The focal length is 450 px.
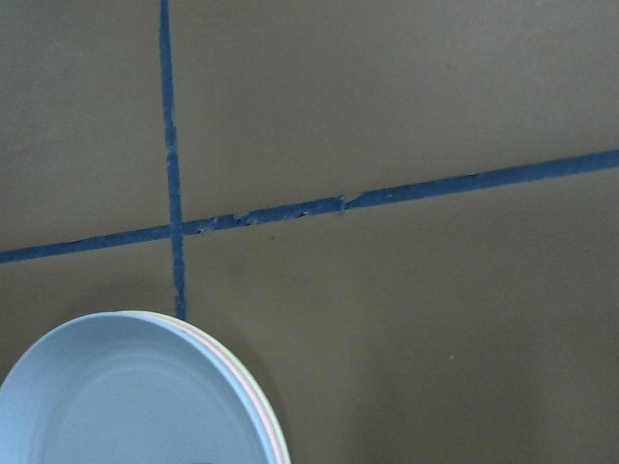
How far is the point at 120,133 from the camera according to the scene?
35.5 centimetres

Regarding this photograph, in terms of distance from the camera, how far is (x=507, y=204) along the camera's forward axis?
0.869 ft

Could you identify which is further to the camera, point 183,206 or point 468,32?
point 183,206

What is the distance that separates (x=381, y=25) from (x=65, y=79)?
268 mm

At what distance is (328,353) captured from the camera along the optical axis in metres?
0.288

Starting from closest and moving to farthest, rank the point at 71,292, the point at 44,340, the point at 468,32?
the point at 468,32, the point at 44,340, the point at 71,292

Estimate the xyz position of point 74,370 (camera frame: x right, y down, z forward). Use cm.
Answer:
(-16.7, 9.9, 31.6)

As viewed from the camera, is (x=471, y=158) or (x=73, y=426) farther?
(x=73, y=426)

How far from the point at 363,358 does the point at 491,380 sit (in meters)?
0.076

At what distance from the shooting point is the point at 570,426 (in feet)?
0.801

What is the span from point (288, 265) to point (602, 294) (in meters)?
0.185

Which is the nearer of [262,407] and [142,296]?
[262,407]

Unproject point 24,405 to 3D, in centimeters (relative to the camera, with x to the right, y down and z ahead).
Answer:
(-20.4, 12.5, 31.7)

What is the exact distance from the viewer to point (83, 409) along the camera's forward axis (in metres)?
0.317

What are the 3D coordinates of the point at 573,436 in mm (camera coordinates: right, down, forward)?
(143, 113, 243)

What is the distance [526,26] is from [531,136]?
69mm

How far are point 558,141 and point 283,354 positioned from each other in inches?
8.40

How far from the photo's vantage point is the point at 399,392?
273 millimetres

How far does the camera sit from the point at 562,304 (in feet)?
0.825

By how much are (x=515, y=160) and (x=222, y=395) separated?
0.229 m

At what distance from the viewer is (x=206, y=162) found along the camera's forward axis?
32.9 centimetres

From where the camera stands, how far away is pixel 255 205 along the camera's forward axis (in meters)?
0.314

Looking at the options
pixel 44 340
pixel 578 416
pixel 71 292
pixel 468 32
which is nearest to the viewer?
pixel 578 416
